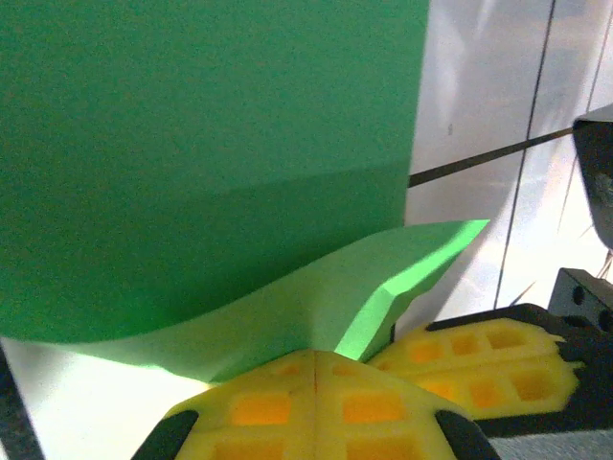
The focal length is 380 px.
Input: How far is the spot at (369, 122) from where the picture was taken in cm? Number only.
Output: 9.3
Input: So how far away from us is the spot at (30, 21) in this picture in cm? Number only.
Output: 4.6
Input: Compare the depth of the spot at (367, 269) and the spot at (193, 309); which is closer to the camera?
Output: spot at (193, 309)
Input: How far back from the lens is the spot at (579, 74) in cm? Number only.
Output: 20.3
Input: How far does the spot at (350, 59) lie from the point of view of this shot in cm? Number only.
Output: 8.3
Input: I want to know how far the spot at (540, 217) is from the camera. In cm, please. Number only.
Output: 22.4
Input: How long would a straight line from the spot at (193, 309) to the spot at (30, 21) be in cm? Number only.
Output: 4.9
